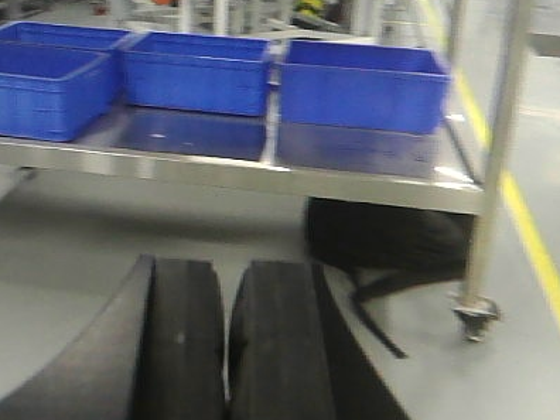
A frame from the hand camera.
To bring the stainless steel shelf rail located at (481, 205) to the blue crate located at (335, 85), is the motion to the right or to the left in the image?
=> left
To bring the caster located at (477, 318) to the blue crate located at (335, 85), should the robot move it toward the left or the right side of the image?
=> left
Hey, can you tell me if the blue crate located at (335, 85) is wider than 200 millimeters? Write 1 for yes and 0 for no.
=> 1
